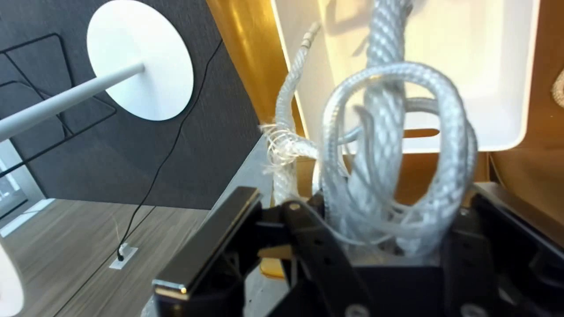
1. How far is the surface at [96, 279] from where the picture was taken?
It's 1.71 m away.
2. What's the length of the vector from the surface at [170, 304] to the surface at [206, 200]?
Straight line: 2.02 m.
3. distance camera the surface at [134, 199]
Its depth is about 2.25 m.
4. What's the distance to the surface at [452, 68] from the camera position?
The depth is 0.53 m.
5. how far the surface at [96, 279] from the surface at [120, 200]
About 0.71 m.
6. How far is the surface at [206, 200] from me, looking through this camera?
Somewhere near 2.04 m.
